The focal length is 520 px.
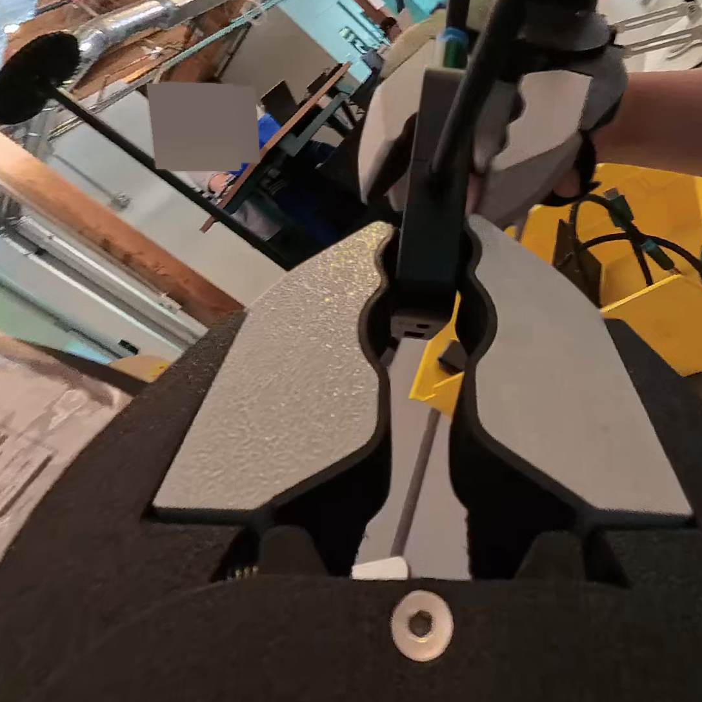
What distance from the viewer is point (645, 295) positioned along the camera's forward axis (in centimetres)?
31.7

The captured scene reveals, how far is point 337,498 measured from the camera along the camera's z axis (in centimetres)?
7.4

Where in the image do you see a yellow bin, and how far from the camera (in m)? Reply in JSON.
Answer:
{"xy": [674, 311], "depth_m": 0.323}

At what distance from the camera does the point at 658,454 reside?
0.07 meters

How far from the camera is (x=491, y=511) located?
7.5cm

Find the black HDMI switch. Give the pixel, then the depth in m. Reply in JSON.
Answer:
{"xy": [423, 177], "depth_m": 0.108}

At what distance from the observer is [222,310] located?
3.25 m

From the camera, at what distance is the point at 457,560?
49.2 centimetres
